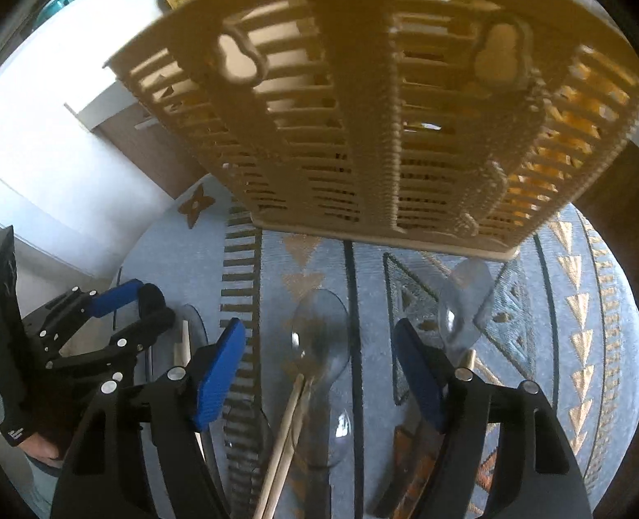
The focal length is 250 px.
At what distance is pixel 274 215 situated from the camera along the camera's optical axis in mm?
159

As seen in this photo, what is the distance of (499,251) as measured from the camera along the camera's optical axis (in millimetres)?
127

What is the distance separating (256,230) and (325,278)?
0.208 ft

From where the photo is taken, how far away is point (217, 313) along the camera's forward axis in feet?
0.54

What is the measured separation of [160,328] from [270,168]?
0.13 meters

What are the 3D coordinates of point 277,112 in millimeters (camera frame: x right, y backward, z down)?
(-13, -70, -46)

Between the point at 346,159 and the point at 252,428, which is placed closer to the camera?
the point at 346,159

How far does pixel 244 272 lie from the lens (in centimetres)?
17.0

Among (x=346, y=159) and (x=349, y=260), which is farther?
(x=349, y=260)

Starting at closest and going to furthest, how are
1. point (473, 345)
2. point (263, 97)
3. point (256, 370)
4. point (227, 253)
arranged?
point (263, 97)
point (473, 345)
point (256, 370)
point (227, 253)

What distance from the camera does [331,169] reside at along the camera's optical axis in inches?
3.88

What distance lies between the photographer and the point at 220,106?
0.231 feet

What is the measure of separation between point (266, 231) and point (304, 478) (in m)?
0.17

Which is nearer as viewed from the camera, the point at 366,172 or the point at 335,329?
the point at 366,172

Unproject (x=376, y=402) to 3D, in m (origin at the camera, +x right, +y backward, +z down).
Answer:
(0.032, -0.124, 0.080)

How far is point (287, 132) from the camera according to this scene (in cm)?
8.0

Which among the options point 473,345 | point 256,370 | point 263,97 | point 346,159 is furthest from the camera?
point 256,370

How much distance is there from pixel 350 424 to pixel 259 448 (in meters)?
0.06

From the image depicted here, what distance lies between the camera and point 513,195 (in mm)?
76

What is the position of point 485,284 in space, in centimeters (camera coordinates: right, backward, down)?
(10.0, -12.9, 1.5)

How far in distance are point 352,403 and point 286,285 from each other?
8.3 centimetres

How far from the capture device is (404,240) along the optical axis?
0.14 meters

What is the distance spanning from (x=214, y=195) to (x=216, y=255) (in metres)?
0.06
